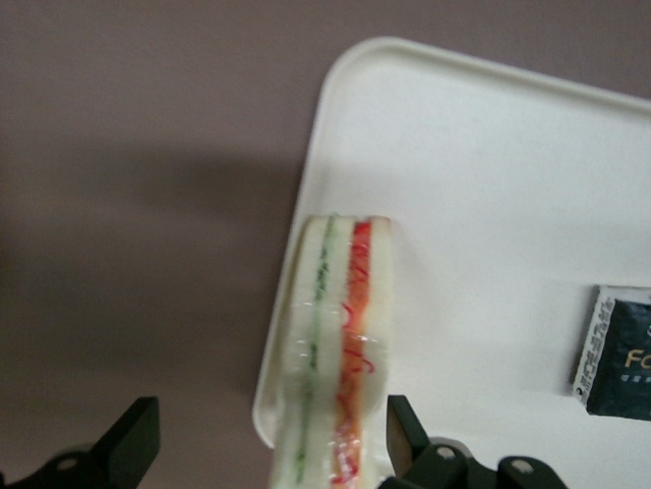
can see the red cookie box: no
the sandwich observed depth: 0.169 m
